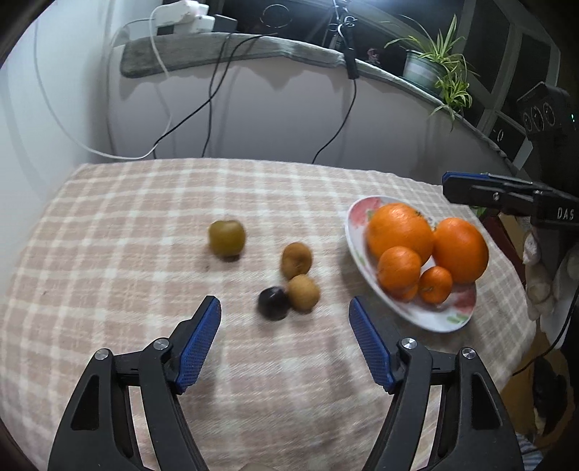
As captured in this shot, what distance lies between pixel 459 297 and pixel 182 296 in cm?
26.7

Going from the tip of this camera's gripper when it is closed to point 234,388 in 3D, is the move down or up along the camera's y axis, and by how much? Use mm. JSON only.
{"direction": "down", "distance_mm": 60}

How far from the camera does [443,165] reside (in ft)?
1.86

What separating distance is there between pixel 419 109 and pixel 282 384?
61.9cm

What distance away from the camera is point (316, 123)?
0.43 meters

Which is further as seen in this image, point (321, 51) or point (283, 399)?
point (321, 51)

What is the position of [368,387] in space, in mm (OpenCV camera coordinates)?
(62, 109, 132)

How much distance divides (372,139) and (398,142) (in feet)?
0.28

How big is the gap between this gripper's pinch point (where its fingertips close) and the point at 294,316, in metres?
0.04

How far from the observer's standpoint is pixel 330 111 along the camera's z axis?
41.3 centimetres

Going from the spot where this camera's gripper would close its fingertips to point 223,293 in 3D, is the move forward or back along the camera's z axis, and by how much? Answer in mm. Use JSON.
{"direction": "forward", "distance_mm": 35}

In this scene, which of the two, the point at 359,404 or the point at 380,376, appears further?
the point at 359,404

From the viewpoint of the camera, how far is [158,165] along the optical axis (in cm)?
25.8

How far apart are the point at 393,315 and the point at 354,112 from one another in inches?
17.00

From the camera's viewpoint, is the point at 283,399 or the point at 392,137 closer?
the point at 283,399

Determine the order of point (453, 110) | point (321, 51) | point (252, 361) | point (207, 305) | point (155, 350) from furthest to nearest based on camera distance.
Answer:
point (453, 110) > point (321, 51) > point (252, 361) > point (207, 305) > point (155, 350)

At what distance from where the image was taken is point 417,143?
49.7cm

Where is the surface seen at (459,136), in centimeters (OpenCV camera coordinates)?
(54.2, -32.7, 47.8)

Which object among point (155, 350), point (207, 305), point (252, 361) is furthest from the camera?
point (252, 361)

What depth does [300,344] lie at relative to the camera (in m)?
0.15

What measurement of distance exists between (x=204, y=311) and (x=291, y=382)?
8.1cm

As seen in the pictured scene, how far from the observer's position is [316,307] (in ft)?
0.57

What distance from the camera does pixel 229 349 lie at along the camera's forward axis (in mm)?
137

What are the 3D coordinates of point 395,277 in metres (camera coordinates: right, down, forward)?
(0.082, 0.027, 0.150)

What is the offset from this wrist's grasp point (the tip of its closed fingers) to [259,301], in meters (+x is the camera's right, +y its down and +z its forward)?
(-0.018, 0.009, 0.024)

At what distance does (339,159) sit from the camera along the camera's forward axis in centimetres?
51.5

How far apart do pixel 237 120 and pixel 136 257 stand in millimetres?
350
